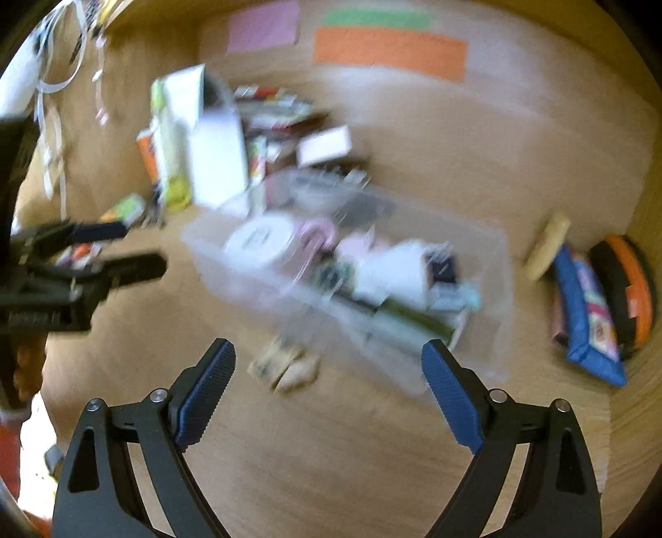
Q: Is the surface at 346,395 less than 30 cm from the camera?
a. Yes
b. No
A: a. Yes
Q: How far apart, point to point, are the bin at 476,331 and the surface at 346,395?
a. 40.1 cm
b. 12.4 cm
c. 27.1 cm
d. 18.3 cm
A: b. 12.4 cm
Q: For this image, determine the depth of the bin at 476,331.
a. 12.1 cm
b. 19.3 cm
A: b. 19.3 cm
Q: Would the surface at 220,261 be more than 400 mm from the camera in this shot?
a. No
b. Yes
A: a. No
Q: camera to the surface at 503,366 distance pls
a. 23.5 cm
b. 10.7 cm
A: b. 10.7 cm
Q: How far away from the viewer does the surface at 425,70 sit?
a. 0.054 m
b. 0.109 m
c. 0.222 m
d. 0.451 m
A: c. 0.222 m
